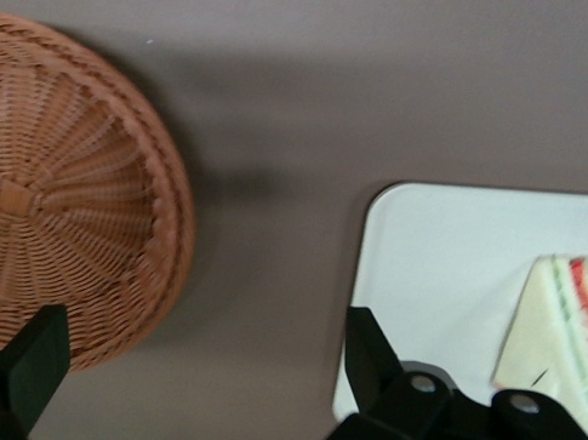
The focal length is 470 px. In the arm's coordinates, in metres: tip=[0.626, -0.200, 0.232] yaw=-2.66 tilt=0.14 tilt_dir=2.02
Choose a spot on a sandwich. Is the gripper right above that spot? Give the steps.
Sandwich: at (564, 343)
Going straight down, the gripper lands at: (230, 142)
Gap right in the image ≈ 0.271 m
Gap up in the image ≈ -0.160 m
Image right, in the arm's axes = (cos(yaw), sin(yaw)) = (cos(-2.66), sin(-2.66)) = (-0.886, -0.463)
Image up, in the arm's axes = (-sin(yaw), cos(yaw)) = (0.463, -0.886)
Move = gap right × image right + gap up × image up = 0.271 × (-0.886, -0.463) + (-0.160) × (0.463, -0.886) = (-0.314, 0.016) m
Target = tip + move = (0.626, -0.200) + (-0.314, 0.016) = (0.312, -0.184) m
Distance to move = √((-0.314)² + 0.016²) = 0.314 m
Lined up (within 0.02 m)? 0.314 ≥ 0.02, so no
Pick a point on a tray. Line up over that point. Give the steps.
Tray: at (437, 264)
Going straight down, the gripper lands at: (230, 142)
Gap right in the image ≈ 0.181 m
Gap up in the image ≈ -0.115 m
Image right, in the arm's axes = (cos(yaw), sin(yaw)) = (cos(-2.66), sin(-2.66)) = (-0.886, -0.463)
Image up, in the arm's axes = (-sin(yaw), cos(yaw)) = (0.463, -0.886)
Move = gap right × image right + gap up × image up = 0.181 × (-0.886, -0.463) + (-0.115) × (0.463, -0.886) = (-0.214, 0.018) m
Target = tip + move = (0.626, -0.200) + (-0.214, 0.018) = (0.412, -0.182) m
Distance to move = √((-0.214)² + 0.018²) = 0.215 m
Lined up before moving (within 0.02 m)? 0.215 ≥ 0.02, so no
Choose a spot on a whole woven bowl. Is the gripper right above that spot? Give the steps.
Whole woven bowl: at (5, 186)
Going straight down, the gripper lands at: (230, 142)
Gap right in the image ≈ -0.179 m
Gap up in the image ≈ -0.030 m
Image right, in the arm's axes = (cos(yaw), sin(yaw)) = (cos(-2.66), sin(-2.66)) = (-0.886, -0.463)
Image up, in the arm's axes = (-sin(yaw), cos(yaw)) = (0.463, -0.886)
Move = gap right × image right + gap up × image up = -0.179 × (-0.886, -0.463) + (-0.030) × (0.463, -0.886) = (0.145, 0.109) m
Target = tip + move = (0.626, -0.200) + (0.145, 0.109) = (0.771, -0.091) m
Distance to move = √(0.145² + 0.109²) = 0.181 m
Lined up (within 0.02 m)? 0.181 ≥ 0.02, so no
